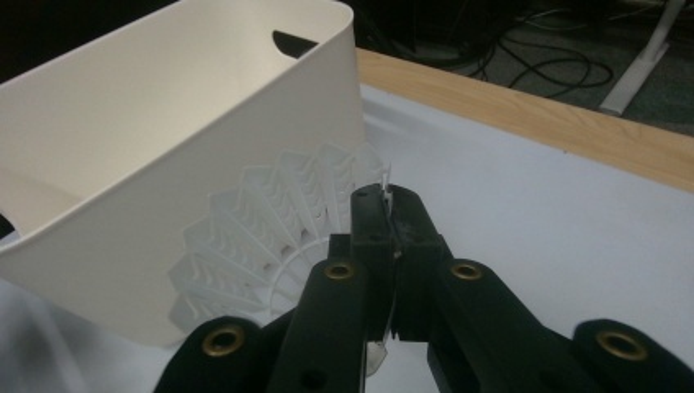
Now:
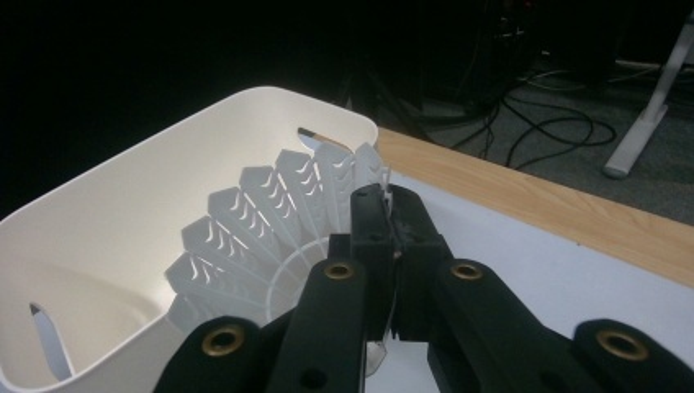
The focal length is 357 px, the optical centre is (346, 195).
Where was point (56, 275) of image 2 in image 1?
[17, 183]
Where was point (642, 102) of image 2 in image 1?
[642, 41]
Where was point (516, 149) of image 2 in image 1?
hidden
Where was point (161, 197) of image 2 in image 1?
[127, 106]
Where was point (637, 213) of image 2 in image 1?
[627, 124]
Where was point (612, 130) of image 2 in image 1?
[610, 70]
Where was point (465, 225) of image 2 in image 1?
[450, 137]
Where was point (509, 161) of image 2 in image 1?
hidden
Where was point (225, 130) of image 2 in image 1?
[193, 34]
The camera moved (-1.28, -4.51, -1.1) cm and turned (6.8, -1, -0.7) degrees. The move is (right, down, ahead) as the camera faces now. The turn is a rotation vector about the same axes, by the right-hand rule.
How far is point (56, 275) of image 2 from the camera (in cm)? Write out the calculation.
In image 1: (17, 183)
Lens distortion: small
Without the rotation = (17, 183) rotated by (-6.8, 1, 0.7) degrees = (27, 221)
Disparity in y = 221 - 275 = -54 px
Pixels from centre = 221 - 195 = 26 px
Depth = (focal length * move down - pixels from centre * move ahead) / disparity = (357 * (-4.51) - 26 * (-1.1)) / (-54) = (-1610.07 - (-28.6)) / (-54) = -1581.47 / (-54) = 29.3 cm
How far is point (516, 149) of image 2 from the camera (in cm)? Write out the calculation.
In image 1: hidden, so can't triangulate
Depth ≈ 140.5 cm
